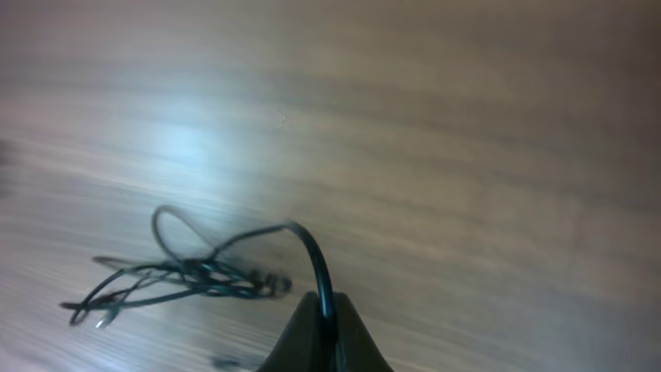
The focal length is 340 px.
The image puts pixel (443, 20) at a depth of 18.3 inches.
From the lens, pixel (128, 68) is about 21.1 inches away.
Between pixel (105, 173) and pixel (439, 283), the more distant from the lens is pixel (105, 173).
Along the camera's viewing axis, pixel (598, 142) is 15.6 inches out.
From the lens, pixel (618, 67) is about 16.2 inches away.
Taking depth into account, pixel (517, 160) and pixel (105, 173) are 22.4 inches apart.
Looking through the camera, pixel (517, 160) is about 16.0 inches away.
